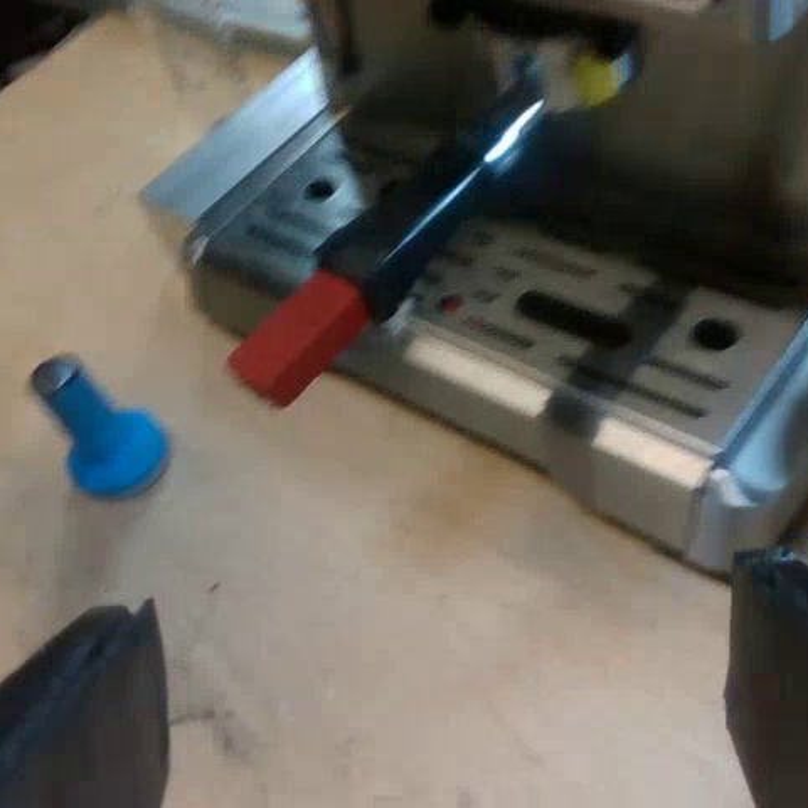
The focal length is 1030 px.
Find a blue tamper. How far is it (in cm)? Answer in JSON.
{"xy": [106, 440], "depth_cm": 48.7}
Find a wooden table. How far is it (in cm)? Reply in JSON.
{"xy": [369, 588], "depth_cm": 44.1}
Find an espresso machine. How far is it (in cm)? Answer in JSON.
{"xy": [674, 154], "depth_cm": 44.3}
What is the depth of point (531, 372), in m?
0.424
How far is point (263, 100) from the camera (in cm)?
60.6
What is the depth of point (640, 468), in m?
0.390
